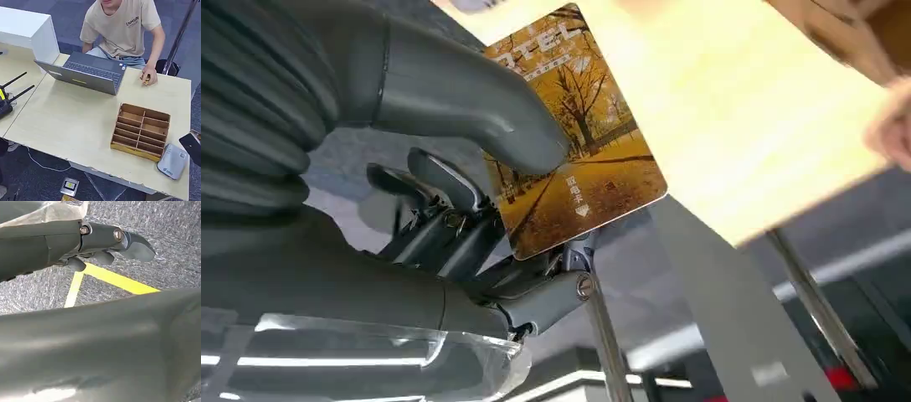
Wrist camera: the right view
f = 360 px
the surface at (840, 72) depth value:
11.4 in.
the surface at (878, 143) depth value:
14.2 in.
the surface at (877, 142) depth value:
14.2 in.
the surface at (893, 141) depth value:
13.8 in.
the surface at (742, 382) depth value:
30.3 in.
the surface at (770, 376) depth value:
29.6 in.
